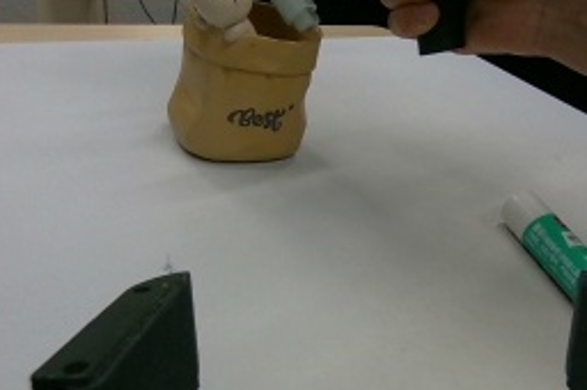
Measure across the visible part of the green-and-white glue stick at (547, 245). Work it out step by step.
Real size ≈ 2.4 cm
Edges: (535, 258), (566, 227)
Apparent size = √((566 - 535)² + (258 - 227)²) = 44 px
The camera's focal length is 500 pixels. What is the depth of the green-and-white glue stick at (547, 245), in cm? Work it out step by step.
Depth = focal length × real size / apparent size = 500 × 2.4 / 44 = 27.3 cm
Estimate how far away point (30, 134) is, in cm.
27.7
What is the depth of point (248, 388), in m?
0.186
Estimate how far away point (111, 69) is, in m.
0.362
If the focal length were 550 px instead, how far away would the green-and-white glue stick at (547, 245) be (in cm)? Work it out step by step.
Depth = focal length × real size / apparent size = 550 × 2.4 / 44 = 30.0 cm
